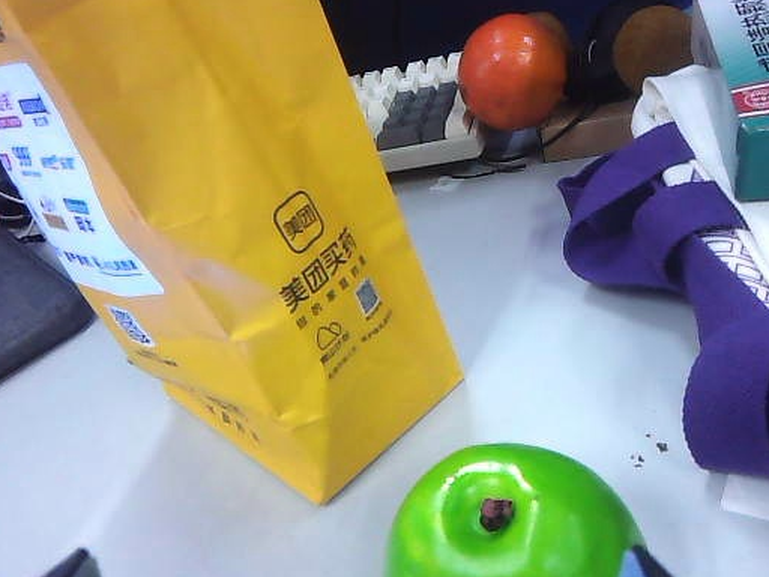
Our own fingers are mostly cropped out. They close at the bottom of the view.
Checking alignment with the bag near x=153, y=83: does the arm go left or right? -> Left
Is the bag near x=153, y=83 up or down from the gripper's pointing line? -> Up
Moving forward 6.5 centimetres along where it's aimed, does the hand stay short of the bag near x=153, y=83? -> Yes
